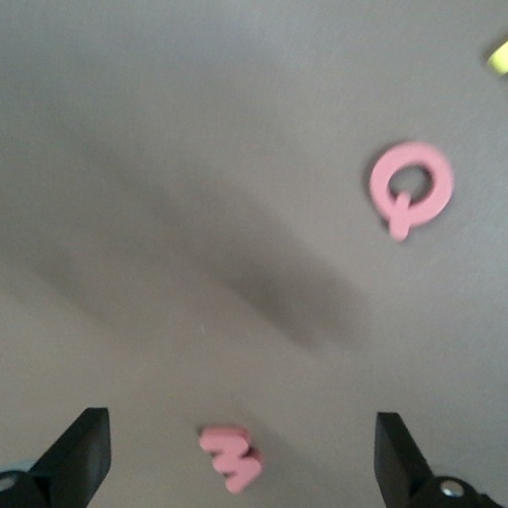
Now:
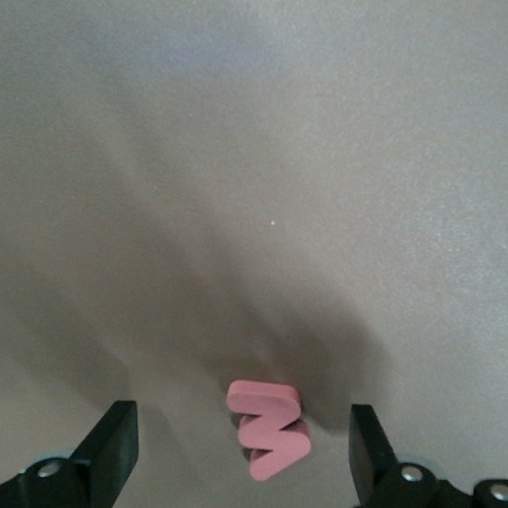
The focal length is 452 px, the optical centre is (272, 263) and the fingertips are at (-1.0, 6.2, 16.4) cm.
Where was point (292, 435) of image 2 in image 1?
[247, 461]
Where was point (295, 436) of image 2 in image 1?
[250, 462]
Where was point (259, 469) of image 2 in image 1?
[230, 486]
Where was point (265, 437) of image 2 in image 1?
[230, 465]
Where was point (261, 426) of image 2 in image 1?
[226, 459]
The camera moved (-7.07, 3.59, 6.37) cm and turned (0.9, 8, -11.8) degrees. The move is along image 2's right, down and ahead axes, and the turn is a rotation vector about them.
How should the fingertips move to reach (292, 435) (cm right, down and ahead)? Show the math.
Match in image 1: (247, 461)
Lens distortion: small
With the camera's turn undone = (247, 461) rotated by (-0.9, -8, 11.8) degrees = (140, 458)
Shift in x = 140 - 292 = -152 px
Pixels from centre = 140 - 272 = -132 px
Depth = (focal length · move right - pixels from centre · move ahead) / shift = (452 · (-7.07) - (-132) · 6.37) / (-152) = (-3195.64 - (-840.84)) / (-152) = -2354.8 / (-152) = 15.5 cm
Right of the camera = (x - centre x) · depth / focal length = (292 - 272) · 15.5 / 452 = 0.7 cm
Down from the camera = (y - centre y) · depth / focal length = (435 - 263) · 15.5 / 452 = 5.9 cm
From the fingertips = (right, down, depth) - fingertips = (0.7, 5.9, 15.5) - (-1.0, 6.2, 16.4) = (1.7, -0.3, -0.9) cm
Between the fingers? yes
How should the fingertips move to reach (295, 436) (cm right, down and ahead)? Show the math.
Match in image 1: (250, 462)
Lens distortion: small
With the camera's turn undone = (250, 462) rotated by (-0.9, -8, 11.8) degrees = (143, 460)
Shift in x = 143 - 295 = -152 px
Pixels from centre = 143 - 272 = -129 px
Depth = (focal length · move right - pixels from centre · move ahead) / shift = (452 · (-7.07) - (-129) · 6.37) / (-152) = (-3195.64 - (-821.73)) / (-152) = -2373.91 / (-152) = 15.6 cm
Right of the camera = (x - centre x) · depth / focal length = (295 - 272) · 15.6 / 452 = 0.8 cm
Down from the camera = (y - centre y) · depth / focal length = (436 - 263) · 15.6 / 452 = 6.0 cm
From the fingertips = (right, down, depth) - fingertips = (0.8, 6.0, 15.6) - (-1.0, 6.2, 16.4) = (1.8, -0.2, -0.8) cm
Between the fingers? yes
